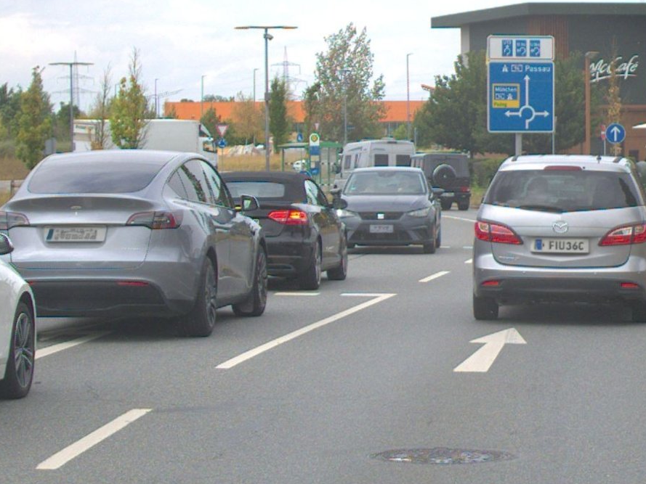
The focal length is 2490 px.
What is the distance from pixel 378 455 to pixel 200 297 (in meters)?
8.08

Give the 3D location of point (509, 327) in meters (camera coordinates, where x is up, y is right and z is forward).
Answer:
(-0.78, 1.71, 22.80)

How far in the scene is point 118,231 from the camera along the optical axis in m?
20.8

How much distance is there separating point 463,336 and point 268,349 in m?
2.09

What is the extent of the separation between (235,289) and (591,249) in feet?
11.1

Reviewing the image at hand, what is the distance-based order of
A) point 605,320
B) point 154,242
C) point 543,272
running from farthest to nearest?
point 605,320 → point 543,272 → point 154,242

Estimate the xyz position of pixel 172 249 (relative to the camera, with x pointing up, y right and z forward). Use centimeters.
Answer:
(-7, -125, 2073)

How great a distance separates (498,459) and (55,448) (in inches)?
94.4

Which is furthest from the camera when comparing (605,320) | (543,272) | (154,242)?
(605,320)

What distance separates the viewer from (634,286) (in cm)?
2239

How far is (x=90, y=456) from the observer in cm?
1303

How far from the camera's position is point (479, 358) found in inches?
762

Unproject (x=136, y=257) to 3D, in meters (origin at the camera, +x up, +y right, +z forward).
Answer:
(-0.13, -1.54, 20.67)

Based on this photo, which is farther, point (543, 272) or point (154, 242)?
point (543, 272)

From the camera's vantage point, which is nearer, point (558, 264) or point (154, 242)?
point (154, 242)

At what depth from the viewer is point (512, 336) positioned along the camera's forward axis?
2156cm

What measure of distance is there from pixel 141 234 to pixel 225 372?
2.81 meters

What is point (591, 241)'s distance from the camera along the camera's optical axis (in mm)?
22549

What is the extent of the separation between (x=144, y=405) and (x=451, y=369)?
3.32m

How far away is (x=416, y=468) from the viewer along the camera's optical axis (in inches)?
489

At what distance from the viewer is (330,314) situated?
24.8 meters

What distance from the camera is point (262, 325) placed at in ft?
76.3
